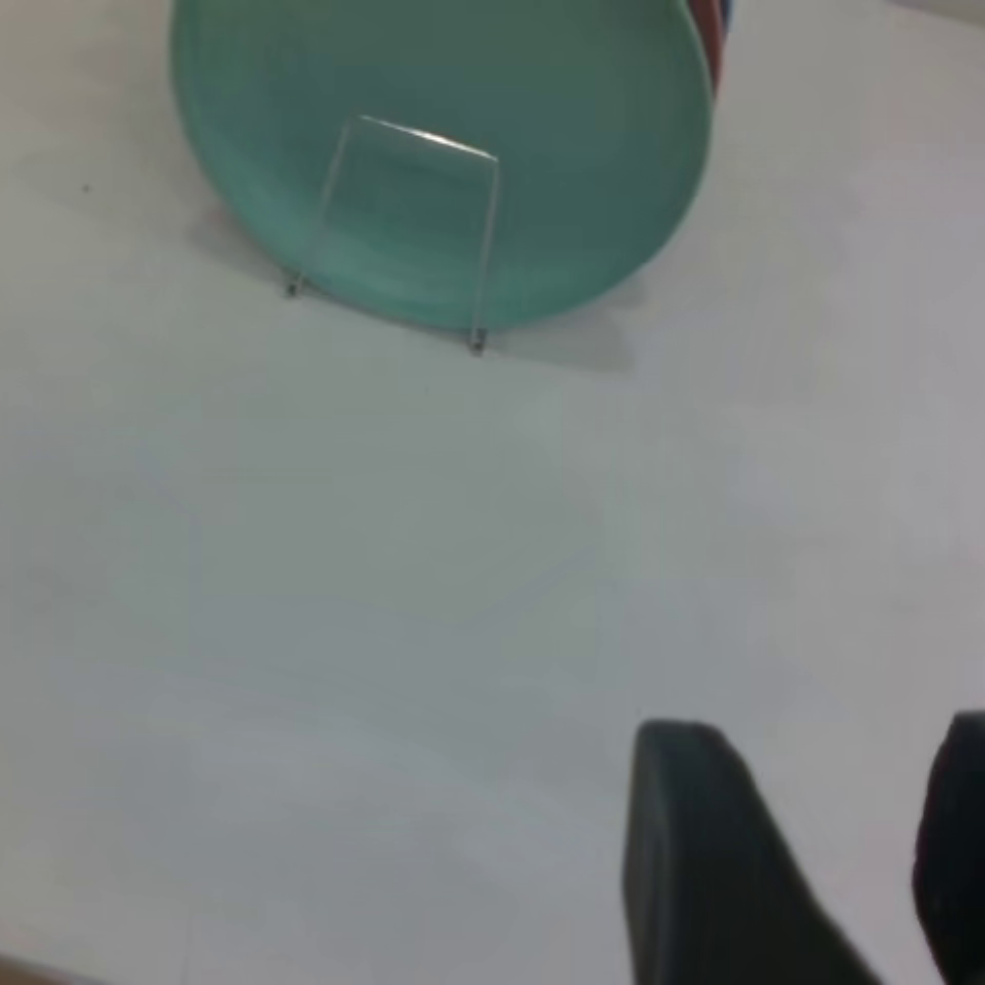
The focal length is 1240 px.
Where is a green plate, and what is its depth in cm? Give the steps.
Pixel: (542, 124)
Endpoints: (208, 176), (700, 176)
Span in the image = 700 - 208 = 492 px
Real span ≈ 20.4 cm
Depth = focal length · real span / span in the image = 1240 · 20.4 / 492 = 51.4 cm
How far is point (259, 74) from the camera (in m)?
0.525
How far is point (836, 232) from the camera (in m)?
0.594
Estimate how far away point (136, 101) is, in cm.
59.5
